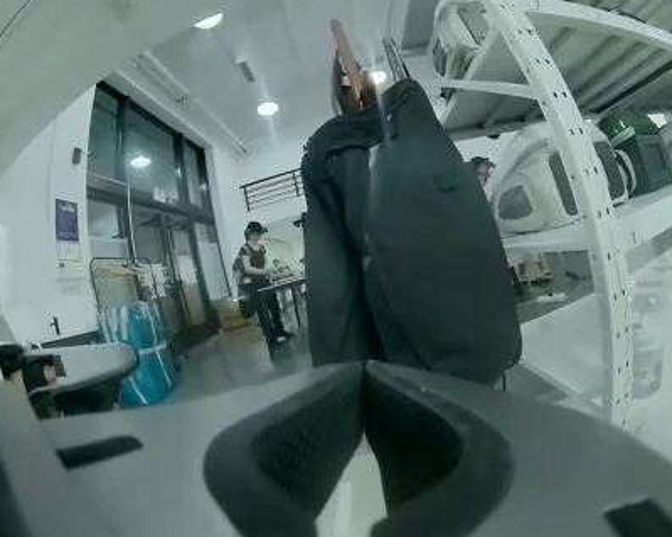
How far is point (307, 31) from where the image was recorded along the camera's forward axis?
10.693 feet

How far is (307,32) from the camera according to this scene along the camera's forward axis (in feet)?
10.818

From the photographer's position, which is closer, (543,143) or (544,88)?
(544,88)

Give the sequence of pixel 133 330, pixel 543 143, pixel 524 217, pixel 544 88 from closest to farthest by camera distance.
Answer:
pixel 544 88 → pixel 543 143 → pixel 524 217 → pixel 133 330

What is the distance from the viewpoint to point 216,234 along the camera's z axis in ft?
18.604

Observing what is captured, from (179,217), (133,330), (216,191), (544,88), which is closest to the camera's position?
(544,88)

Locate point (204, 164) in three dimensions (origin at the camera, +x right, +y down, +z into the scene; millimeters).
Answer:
(-3226, -2442, 5532)

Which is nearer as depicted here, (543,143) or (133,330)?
(543,143)

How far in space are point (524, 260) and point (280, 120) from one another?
231.01 inches

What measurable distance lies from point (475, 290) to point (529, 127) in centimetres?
48.5

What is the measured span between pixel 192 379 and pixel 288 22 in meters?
5.206

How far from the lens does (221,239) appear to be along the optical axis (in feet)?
18.530

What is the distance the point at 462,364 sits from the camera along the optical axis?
0.851ft

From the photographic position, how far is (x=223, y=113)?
4.816m

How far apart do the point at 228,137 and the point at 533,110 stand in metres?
6.511

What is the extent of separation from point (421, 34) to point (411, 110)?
79.8 cm

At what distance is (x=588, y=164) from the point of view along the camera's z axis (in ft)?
0.751

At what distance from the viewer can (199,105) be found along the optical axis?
4.251m

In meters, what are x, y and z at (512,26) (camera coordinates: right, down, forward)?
(0.265, -0.369, 0.229)

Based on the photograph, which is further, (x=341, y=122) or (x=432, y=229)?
(x=341, y=122)

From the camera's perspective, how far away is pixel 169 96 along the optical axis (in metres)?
3.782

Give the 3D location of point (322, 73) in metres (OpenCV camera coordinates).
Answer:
(-0.361, -3.972, 4.327)

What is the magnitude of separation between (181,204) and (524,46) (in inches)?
216.53
